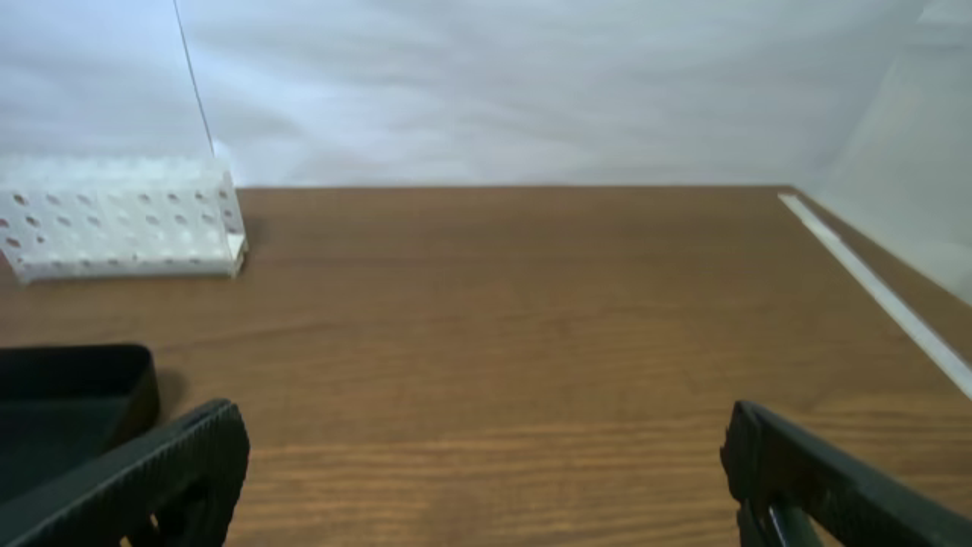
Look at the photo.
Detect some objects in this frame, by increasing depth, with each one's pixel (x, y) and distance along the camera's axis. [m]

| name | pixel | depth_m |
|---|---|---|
| black plastic bin | [63, 407] | 0.323 |
| white perforated basket | [61, 216] | 0.404 |

